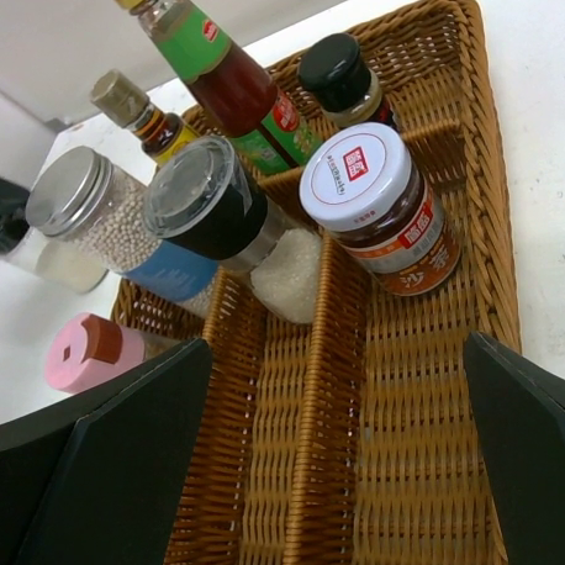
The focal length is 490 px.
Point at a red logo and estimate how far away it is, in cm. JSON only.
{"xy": [357, 168], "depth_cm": 24.6}
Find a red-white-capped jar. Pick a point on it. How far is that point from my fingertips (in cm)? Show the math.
Where the fingertips would meet: pixel (336, 345), depth: about 14.9 cm
Red-white-capped jar: pixel (365, 191), depth: about 23.7 cm
Forward = object depth - fingertip depth = 23.7 - 14.9 = 8.8 cm
Right of the fingertips: about 1.1 cm
Down from the fingertips: about -6.4 cm
Distance = sqrt(forward^2 + right^2 + down^2) = sqrt(8.8^2 + 1.1^2 + (-6.4)^2) = 10.9 cm
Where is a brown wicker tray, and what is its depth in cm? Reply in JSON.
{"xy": [338, 460], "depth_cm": 26.5}
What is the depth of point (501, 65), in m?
0.37
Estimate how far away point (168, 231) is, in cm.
24.3
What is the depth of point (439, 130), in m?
0.29
